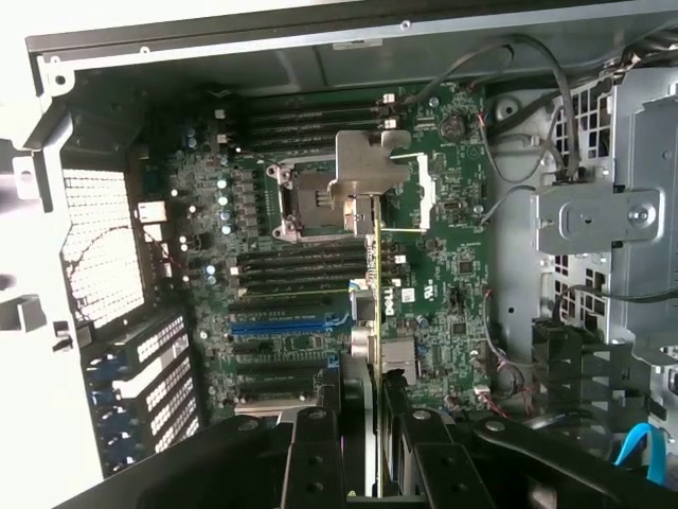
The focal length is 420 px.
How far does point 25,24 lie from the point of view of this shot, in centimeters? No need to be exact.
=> 22cm.
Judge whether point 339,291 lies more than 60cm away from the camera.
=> No.
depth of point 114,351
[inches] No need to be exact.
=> 12in.
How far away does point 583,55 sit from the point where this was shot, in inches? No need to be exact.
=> 12in.
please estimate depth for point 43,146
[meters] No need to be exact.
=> 0.24m.
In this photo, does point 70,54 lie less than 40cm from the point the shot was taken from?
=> Yes.
